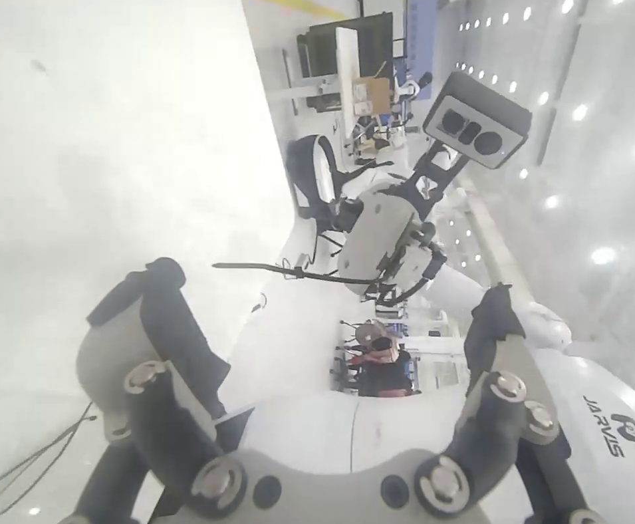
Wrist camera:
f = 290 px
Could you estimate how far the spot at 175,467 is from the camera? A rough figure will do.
About 6 centimetres.
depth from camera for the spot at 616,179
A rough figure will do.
About 385 centimetres.
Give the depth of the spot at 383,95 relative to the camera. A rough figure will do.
It's about 223 centimetres away.
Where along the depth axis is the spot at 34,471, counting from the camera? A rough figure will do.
I'd estimate 25 centimetres.
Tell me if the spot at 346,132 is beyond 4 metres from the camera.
Nope.
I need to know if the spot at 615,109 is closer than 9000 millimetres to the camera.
Yep.
